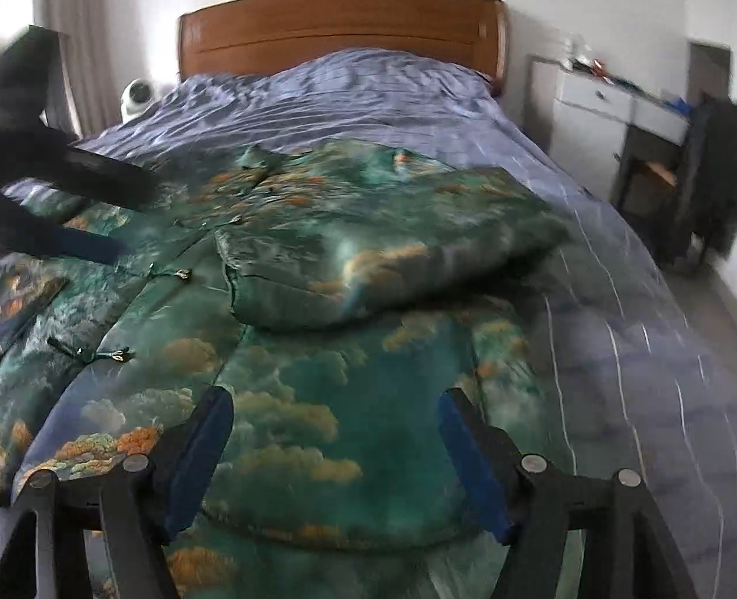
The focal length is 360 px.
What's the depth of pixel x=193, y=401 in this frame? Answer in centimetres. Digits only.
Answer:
16.1
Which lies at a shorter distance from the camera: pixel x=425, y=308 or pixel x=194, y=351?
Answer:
pixel x=194, y=351
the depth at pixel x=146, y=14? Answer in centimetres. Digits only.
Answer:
143.9
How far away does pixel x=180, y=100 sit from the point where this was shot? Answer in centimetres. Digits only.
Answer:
127.0
